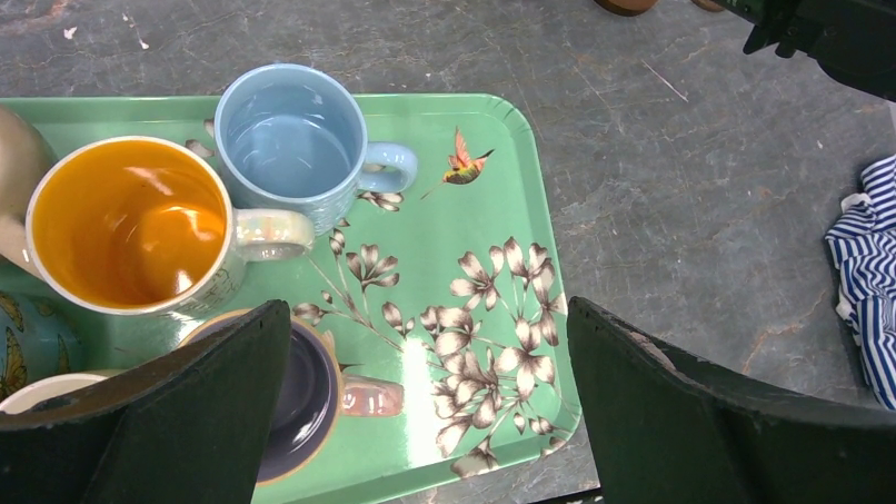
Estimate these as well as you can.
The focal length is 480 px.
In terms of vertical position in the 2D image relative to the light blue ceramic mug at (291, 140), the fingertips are further down.
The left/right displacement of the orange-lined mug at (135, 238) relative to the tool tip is 7.7 in to the left.
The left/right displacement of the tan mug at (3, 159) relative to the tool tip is 8.5 in to the left.
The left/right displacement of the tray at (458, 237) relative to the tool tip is 1.0 in to the right.
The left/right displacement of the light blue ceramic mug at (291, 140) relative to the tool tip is 4.2 in to the left.
